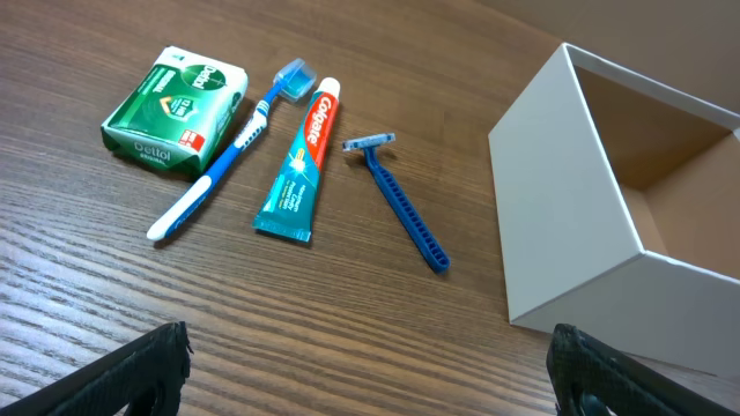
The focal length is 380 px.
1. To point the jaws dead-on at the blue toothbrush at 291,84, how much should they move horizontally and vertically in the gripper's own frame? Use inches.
Shift 2.5 in left and 1.2 in up.
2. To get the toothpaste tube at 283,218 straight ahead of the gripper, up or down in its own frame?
Move down.
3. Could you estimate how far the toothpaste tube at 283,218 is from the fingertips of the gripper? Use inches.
About 5.7 in from the toothpaste tube at 283,218.
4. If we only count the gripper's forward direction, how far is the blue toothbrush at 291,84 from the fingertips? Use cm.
23.7 cm along the approach axis.
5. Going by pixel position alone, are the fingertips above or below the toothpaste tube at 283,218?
In the shot, the fingertips are below the toothpaste tube at 283,218.
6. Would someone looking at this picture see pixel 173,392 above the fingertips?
No.
